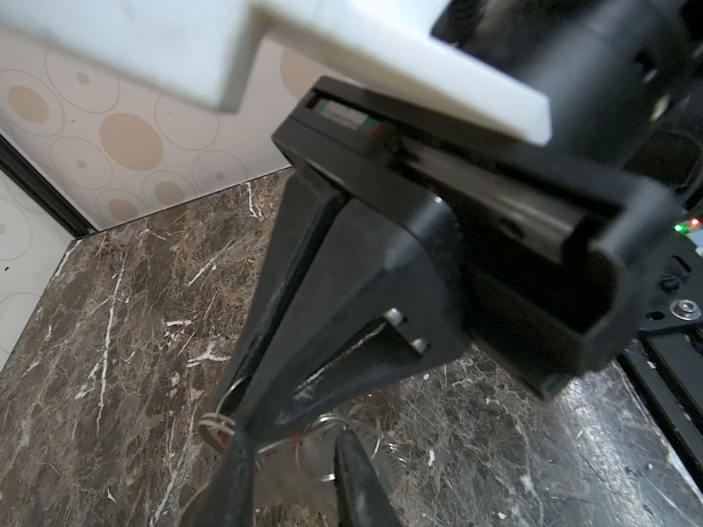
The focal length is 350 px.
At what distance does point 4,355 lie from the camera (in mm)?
463

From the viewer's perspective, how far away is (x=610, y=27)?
88mm

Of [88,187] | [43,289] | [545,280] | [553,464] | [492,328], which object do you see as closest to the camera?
[545,280]

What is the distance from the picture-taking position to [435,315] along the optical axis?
0.096 m

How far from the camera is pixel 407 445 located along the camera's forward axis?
28.3 cm

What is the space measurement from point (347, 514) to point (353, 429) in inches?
9.30

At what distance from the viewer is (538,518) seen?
247mm

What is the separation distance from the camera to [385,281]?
7.7 cm

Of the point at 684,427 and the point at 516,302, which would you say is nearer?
the point at 516,302

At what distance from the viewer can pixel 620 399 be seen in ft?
0.915

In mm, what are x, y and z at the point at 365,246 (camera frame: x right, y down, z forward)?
(2, -3, 78)

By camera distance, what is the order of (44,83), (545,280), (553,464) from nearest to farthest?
(545,280), (553,464), (44,83)

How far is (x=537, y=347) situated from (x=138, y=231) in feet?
2.009

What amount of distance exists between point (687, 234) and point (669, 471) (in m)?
0.183

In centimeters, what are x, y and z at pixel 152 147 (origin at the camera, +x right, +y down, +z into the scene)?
(-35.0, -19.1, 55.4)

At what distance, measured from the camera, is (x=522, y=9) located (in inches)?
3.78

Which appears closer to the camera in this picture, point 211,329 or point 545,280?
point 545,280

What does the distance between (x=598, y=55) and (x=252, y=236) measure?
0.423 m

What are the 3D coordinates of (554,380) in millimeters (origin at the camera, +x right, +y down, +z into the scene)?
(49, 27, 98)

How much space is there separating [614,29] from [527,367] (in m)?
0.077

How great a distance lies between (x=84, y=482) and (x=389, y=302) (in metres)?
0.408

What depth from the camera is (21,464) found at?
13.27 inches

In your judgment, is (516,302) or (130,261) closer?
(516,302)
